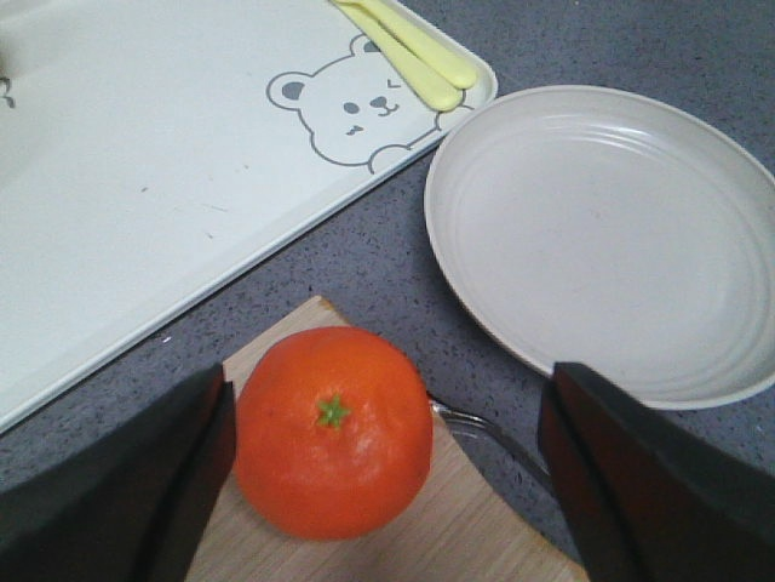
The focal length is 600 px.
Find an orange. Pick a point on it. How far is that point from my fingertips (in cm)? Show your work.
Where the fingertips would meet: pixel (386, 436), depth ≈ 11.6 cm
Orange: pixel (334, 423), depth ≈ 18.9 cm
Forward = object depth - fingertip depth = 18.9 - 11.6 = 7.3 cm
Right of the fingertips ≈ -1.7 cm
Down from the fingertips ≈ 1.7 cm
Distance = sqrt(forward^2 + right^2 + down^2) = sqrt(7.3^2 + (-1.7)^2 + 1.7^2) = 7.7 cm
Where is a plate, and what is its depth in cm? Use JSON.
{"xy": [601, 224], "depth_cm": 33.2}
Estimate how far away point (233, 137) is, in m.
0.343
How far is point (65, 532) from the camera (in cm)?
6.3
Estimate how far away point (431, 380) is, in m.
0.272
